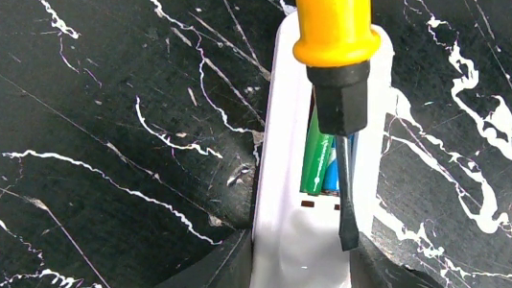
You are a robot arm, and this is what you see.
Query: If one arm comes in from the left edge of the photo and another from the right, which arm is nearer to the thin shaft, left or right?
Result: Right.
Query: If the photo were read like a map with north at the top, which of the thin shaft or the green battery at column 317, row 150 would be further north?
Result: The green battery.
Query: Moving sideways, through which edge could the thin shaft leave the frame only after the longer trip: left or right?
Result: Left.
